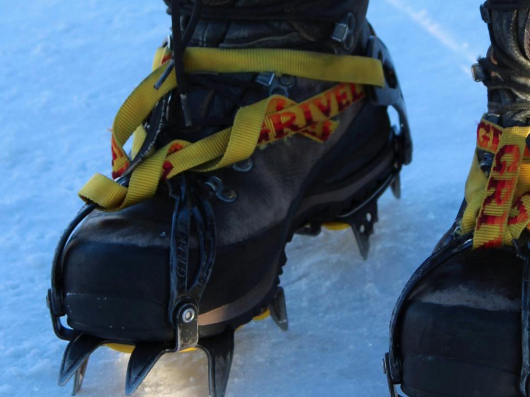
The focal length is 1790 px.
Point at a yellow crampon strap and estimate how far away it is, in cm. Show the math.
Position in the image: (243, 122)
Edges: (78, 191), (376, 59)
Size in pixels = sqrt((376 - 78)**2 + (191 - 59)**2) = 326 px
True size ~ 17.3 cm
Distance from the camera = focal length * true size / size in pixels = 1790 * 17.3 / 326 = 95.0 cm
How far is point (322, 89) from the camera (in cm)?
97.4
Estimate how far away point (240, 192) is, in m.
0.91
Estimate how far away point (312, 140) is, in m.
0.96
